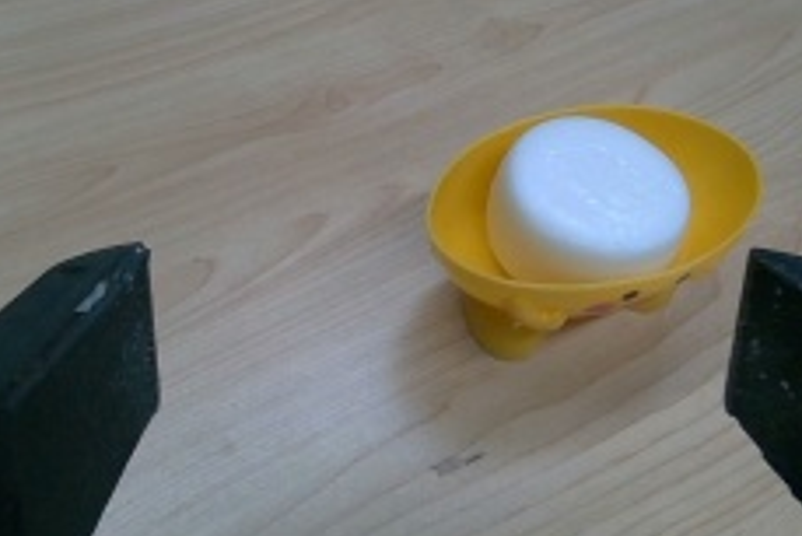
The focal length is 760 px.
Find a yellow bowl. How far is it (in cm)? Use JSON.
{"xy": [520, 310], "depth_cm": 24.3}
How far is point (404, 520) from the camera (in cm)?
24.4
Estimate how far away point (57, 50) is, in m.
0.359
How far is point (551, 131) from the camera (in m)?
0.265
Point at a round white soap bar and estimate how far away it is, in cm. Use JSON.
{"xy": [593, 201], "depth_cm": 24.6}
